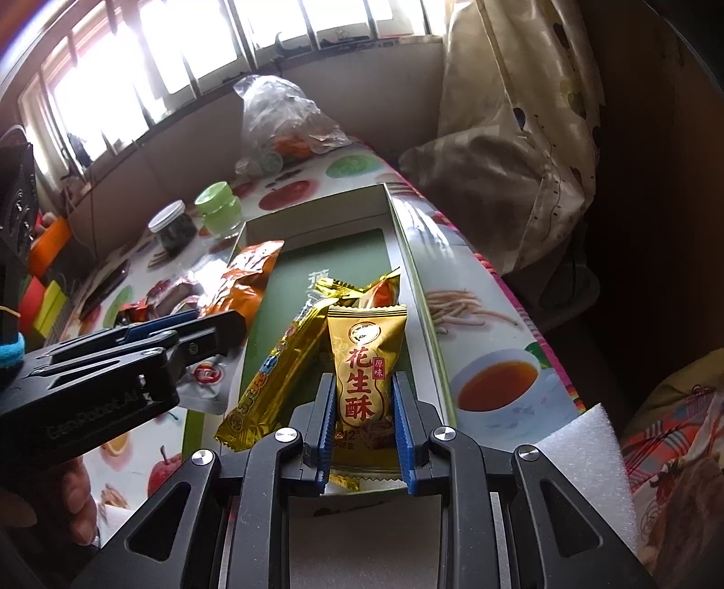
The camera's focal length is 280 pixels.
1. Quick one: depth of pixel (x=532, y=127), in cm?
33.8 cm
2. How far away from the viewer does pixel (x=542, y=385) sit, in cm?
13.2 cm
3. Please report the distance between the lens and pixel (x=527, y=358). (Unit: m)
0.146 m
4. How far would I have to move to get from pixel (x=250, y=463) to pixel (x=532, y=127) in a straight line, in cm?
55.4 cm
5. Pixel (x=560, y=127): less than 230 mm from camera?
no
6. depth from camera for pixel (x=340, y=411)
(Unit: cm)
10.4 cm
